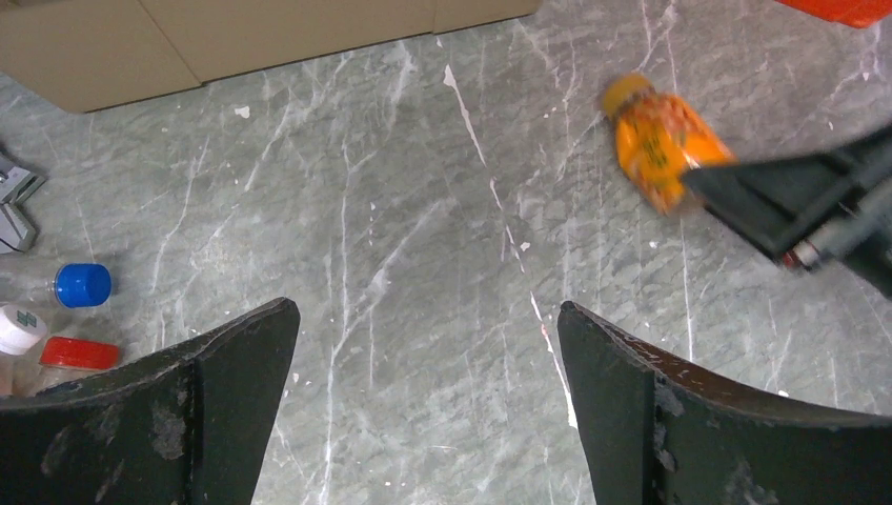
The blue-capped bottle at x=44, y=283 left or right of gripper?

left

Looking across the image horizontally, which side of the red cap at x=73, y=352 are the gripper fingers on?

right

